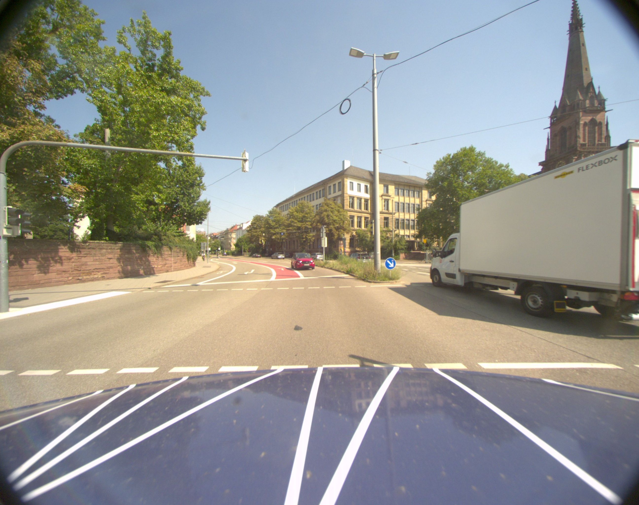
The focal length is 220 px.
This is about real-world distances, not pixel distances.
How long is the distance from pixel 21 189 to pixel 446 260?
1801 centimetres

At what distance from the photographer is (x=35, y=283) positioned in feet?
34.6

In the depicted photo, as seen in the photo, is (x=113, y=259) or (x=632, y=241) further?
(x=113, y=259)

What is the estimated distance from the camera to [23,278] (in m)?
10.2

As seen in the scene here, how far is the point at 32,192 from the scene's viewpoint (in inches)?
376

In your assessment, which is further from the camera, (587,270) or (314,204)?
(314,204)

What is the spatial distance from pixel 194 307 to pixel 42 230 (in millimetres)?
9382

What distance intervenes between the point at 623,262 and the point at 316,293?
792 cm

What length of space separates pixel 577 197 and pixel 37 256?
19351mm

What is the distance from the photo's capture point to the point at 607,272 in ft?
12.5

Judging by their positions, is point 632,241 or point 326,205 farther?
point 326,205

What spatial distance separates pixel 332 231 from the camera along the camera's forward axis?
1674 inches

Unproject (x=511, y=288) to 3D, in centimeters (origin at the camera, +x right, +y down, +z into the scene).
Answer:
(535, 94, 629)

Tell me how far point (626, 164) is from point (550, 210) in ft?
4.13

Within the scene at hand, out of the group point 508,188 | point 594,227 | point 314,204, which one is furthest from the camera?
point 314,204

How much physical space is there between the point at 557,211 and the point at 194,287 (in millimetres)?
13993

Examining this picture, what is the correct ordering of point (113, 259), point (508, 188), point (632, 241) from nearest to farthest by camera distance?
point (632, 241) → point (113, 259) → point (508, 188)

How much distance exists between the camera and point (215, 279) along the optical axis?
1569 centimetres

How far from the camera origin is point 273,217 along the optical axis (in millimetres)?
70586

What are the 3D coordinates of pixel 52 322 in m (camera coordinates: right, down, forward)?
(-7.46, 1.89, 6.24)

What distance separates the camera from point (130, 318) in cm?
637

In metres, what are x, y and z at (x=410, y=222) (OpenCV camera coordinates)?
(23.87, -8.68, 59.94)

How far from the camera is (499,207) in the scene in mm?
6120
